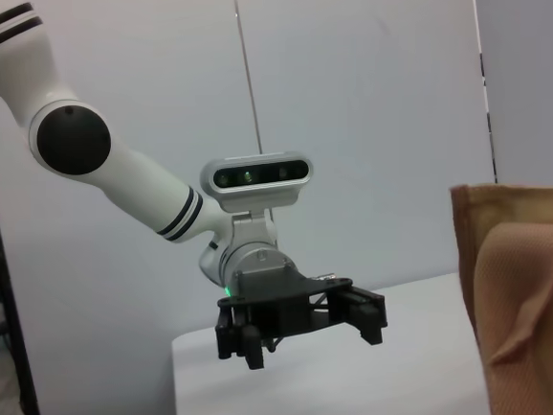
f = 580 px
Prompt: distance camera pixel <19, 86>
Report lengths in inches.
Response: Approximately 18.0 inches

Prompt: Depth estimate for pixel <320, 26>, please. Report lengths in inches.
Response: Approximately 36.8 inches

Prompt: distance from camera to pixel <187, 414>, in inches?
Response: Approximately 26.9 inches

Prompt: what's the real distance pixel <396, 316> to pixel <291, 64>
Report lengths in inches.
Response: Approximately 16.9 inches

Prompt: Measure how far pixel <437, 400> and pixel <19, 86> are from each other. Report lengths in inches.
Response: Approximately 20.0 inches

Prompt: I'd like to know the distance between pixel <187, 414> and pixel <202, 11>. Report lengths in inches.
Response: Approximately 22.9 inches

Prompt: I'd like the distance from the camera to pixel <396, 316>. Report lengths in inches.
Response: Approximately 34.6 inches

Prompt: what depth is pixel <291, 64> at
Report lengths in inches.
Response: Approximately 36.7 inches

